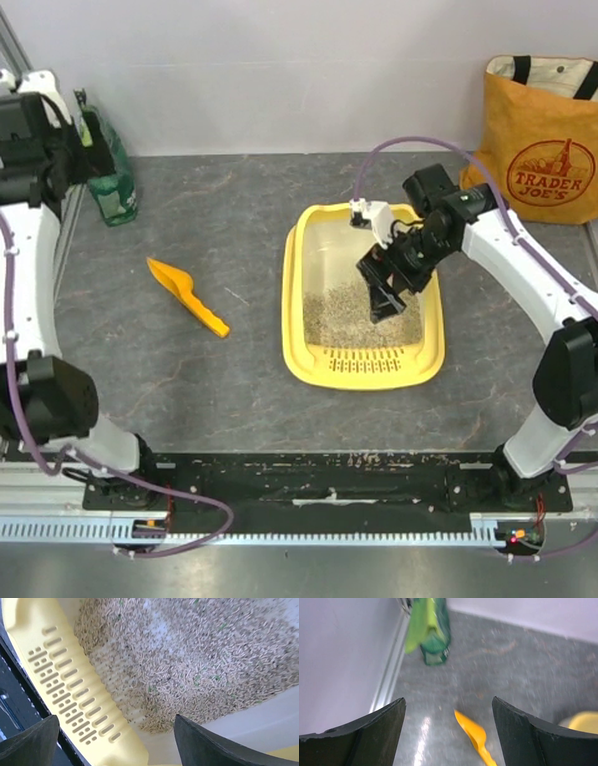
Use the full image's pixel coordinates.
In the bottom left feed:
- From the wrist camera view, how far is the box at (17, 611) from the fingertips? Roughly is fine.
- About 6 in from the box at (17, 611).
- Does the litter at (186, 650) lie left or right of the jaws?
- Right for the litter at (186, 650).
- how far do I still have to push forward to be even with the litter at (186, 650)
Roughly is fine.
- 5 in or so.
